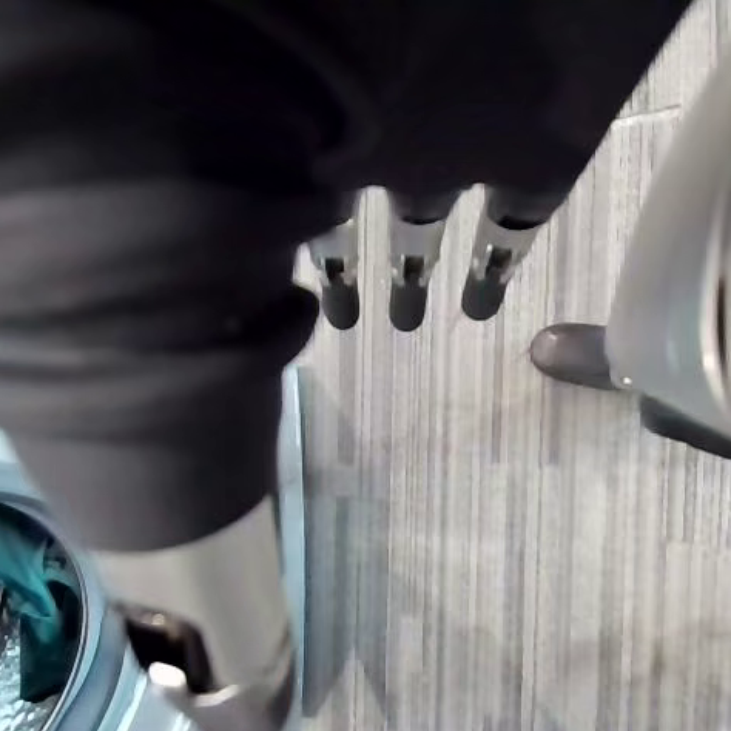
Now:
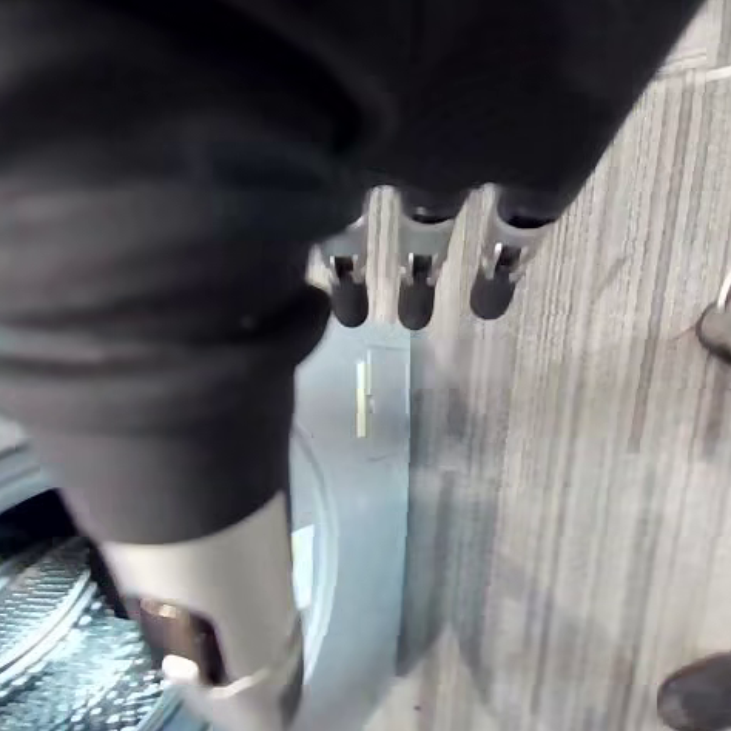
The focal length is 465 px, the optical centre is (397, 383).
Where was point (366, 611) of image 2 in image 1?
hidden
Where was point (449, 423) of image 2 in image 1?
[340, 449]
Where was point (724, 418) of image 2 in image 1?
[561, 426]
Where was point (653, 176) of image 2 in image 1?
hidden
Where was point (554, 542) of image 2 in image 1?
[440, 554]
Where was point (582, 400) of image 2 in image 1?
[451, 417]
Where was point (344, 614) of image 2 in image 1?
hidden
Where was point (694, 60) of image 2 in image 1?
hidden
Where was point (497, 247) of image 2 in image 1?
on the gripper
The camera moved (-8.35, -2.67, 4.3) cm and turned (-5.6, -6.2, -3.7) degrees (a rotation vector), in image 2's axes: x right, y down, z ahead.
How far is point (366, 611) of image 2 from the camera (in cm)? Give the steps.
Same point in image 1: hidden, so can't triangulate
Depth ≈ 55.2 cm
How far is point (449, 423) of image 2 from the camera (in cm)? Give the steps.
Same point in image 1: (340, 449)
Lens distortion: small
Corrected for the turn = (340, 449) rotated by (5.6, 6.2, 3.7) degrees = (388, 401)
Shift in x = 388 − 449 = -61 px
Pixels from centre = 388 − 397 = -9 px
Depth = (focal length × move right − pixels from centre × move ahead) ÷ shift = (465 × (-8.35) − (-9) × 4.3) ÷ (-61) = (-3882.75 − (-38.7)) ÷ (-61) = -3844.05 ÷ (-61) = 63.0 cm
